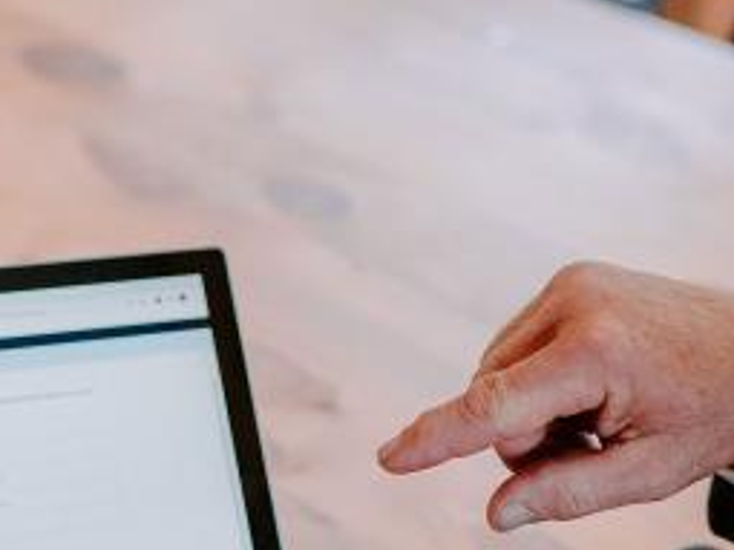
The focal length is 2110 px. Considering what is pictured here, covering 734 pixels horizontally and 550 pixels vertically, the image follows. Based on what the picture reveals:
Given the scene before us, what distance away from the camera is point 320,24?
5.97 ft

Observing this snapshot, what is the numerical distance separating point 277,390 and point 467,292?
19cm

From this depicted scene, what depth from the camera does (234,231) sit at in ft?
4.82

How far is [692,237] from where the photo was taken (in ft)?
4.95

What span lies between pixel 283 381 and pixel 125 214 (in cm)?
24

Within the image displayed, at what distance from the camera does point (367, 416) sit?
127 cm

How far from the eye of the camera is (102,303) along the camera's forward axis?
0.99 meters

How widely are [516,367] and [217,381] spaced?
15 centimetres

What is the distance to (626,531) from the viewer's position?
1182 millimetres

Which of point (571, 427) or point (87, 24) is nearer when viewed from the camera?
point (571, 427)

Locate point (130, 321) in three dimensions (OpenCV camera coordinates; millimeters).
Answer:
(-111, 22, 992)

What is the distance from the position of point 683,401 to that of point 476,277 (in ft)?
1.27

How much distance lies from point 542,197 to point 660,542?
43 centimetres

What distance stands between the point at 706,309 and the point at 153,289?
11.4 inches

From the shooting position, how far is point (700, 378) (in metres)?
1.06

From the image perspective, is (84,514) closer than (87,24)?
Yes

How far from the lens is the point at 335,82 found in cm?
172

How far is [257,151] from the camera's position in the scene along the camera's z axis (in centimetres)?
159

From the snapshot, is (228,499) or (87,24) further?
(87,24)

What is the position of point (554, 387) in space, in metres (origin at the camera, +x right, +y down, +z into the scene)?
(0.09, 0.05, 1.03)

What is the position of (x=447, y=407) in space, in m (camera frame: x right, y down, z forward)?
(0.04, 0.06, 1.00)
